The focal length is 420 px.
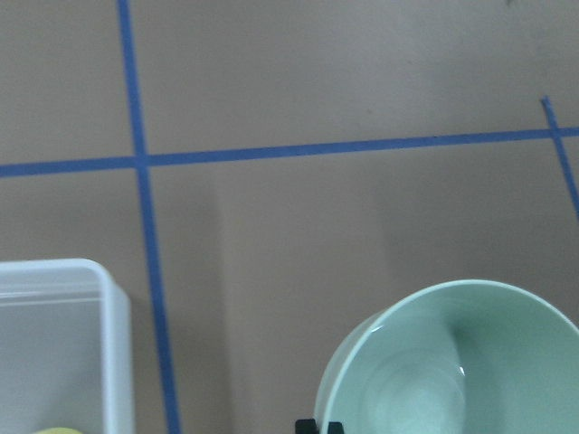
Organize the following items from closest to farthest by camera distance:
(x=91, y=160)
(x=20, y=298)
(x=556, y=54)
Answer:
(x=20, y=298) → (x=91, y=160) → (x=556, y=54)

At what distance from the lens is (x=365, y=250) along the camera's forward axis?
361mm

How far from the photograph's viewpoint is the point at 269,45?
384mm

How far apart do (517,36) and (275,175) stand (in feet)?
1.01

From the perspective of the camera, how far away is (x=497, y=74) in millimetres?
428

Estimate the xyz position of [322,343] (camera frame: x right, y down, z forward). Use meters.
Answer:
(0.026, 0.099, 0.338)

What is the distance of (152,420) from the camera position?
30.3 centimetres

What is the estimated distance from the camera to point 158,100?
35.4cm

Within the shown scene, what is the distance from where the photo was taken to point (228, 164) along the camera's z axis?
354 millimetres

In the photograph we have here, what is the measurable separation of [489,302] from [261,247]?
0.610 feet

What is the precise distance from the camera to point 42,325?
0.30m

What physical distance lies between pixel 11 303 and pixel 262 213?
0.20 metres

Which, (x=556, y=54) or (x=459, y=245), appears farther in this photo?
(x=556, y=54)

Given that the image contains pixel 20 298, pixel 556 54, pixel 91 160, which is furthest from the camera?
pixel 556 54

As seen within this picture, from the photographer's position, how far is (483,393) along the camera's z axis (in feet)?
0.73

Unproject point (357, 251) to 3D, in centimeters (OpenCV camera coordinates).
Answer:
(5.8, 2.8, 36.0)

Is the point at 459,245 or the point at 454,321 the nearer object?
the point at 454,321

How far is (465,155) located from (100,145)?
0.33m

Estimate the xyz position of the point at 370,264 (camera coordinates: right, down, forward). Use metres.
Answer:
(0.069, 0.038, 0.360)

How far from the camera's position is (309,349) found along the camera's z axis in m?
0.34

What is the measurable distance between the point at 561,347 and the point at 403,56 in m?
0.31

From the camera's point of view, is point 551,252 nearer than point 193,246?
No

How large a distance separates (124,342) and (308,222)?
168mm
